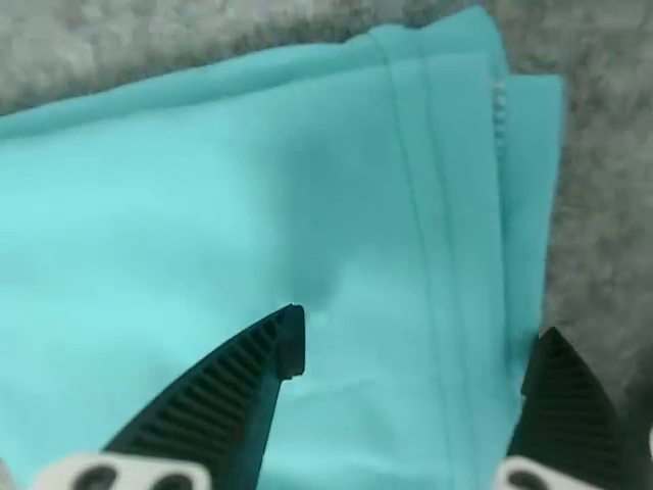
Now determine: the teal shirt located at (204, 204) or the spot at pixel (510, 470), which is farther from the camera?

The teal shirt located at (204, 204).

